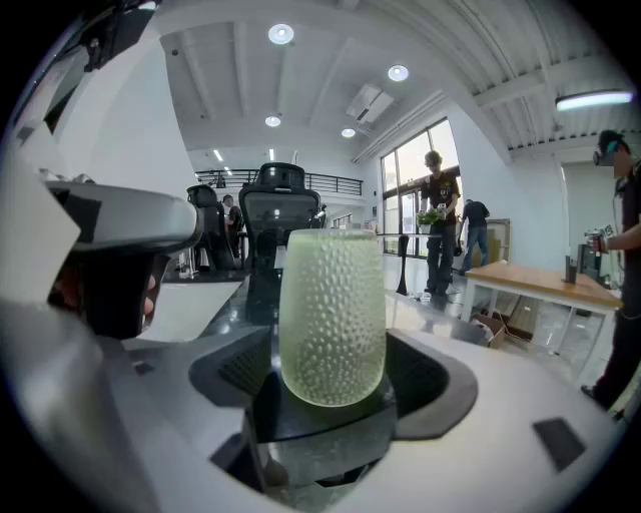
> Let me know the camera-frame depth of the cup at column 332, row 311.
7.0 centimetres
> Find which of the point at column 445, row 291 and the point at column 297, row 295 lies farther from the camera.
the point at column 445, row 291
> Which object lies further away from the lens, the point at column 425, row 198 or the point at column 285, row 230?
the point at column 425, row 198
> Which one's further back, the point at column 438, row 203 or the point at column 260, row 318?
the point at column 438, row 203
